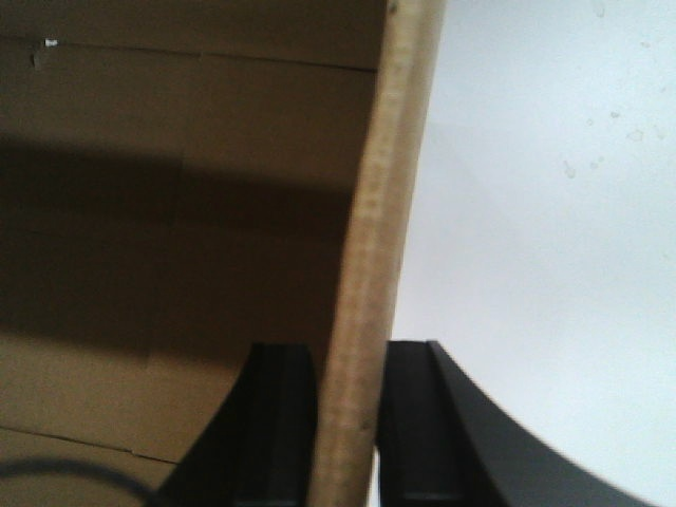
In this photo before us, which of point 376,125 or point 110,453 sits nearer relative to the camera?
point 376,125

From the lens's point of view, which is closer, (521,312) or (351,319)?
(351,319)

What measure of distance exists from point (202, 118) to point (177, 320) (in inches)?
5.23

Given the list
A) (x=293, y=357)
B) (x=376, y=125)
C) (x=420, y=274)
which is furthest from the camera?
(x=420, y=274)

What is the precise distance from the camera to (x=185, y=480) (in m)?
0.076

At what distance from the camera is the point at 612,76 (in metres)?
0.375

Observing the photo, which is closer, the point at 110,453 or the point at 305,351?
the point at 305,351

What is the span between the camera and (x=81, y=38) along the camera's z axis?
1.188 feet

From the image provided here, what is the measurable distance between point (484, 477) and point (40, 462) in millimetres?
325

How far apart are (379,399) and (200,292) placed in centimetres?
26.2

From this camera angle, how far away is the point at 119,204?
0.351 m

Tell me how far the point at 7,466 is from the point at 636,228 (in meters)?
0.421

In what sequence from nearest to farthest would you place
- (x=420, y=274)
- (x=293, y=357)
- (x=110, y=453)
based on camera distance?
(x=293, y=357) < (x=110, y=453) < (x=420, y=274)

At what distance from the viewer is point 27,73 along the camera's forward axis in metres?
0.368

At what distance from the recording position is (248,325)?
32.7 centimetres

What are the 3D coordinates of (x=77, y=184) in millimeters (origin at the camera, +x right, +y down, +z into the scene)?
(-176, -35, 358)

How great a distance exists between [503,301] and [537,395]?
0.064 meters

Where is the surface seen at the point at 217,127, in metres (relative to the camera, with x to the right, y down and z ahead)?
(-0.079, -0.071, 0.345)

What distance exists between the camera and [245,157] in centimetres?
34.0

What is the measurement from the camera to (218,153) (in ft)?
1.128

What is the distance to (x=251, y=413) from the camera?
92 mm

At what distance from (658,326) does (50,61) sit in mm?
449

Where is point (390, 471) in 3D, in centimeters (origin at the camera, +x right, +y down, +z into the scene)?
(0.8, 3.7, 8.2)
